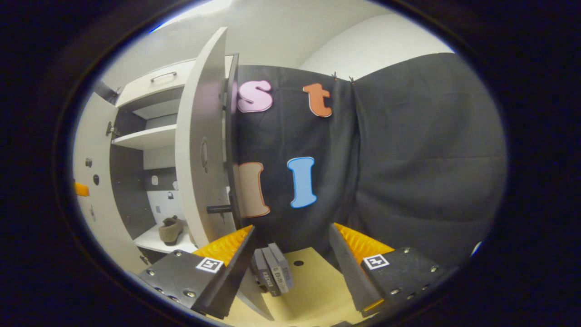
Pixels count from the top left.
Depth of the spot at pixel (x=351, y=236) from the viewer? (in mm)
112 millimeters
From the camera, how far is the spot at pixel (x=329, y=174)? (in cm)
87 centimeters
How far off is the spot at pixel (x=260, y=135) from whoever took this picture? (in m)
0.75 meters
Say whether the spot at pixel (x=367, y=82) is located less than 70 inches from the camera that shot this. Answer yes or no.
yes
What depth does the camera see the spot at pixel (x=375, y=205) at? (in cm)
74 centimeters
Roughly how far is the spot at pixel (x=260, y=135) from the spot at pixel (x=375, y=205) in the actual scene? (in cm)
80 centimeters
